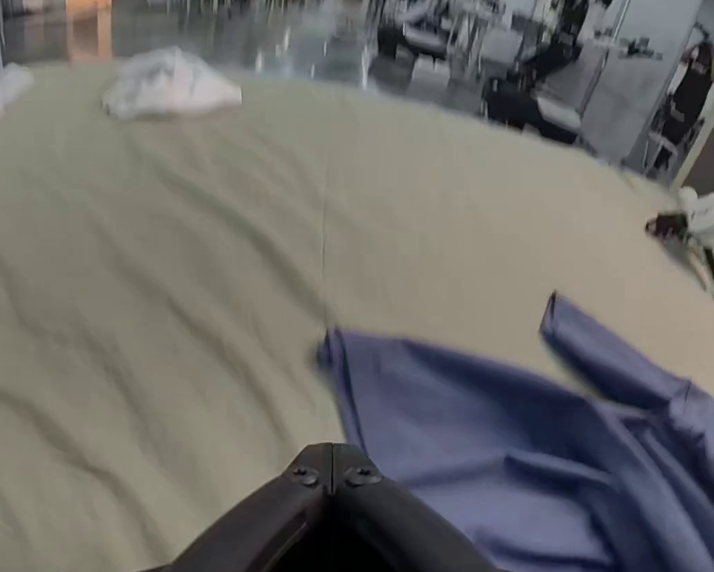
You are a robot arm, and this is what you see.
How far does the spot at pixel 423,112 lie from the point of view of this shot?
~785 millimetres
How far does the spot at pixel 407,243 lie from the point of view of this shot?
~410 millimetres
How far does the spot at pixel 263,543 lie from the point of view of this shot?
~64 millimetres
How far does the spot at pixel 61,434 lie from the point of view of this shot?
~184 millimetres
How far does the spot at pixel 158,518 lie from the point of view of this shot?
~172 millimetres
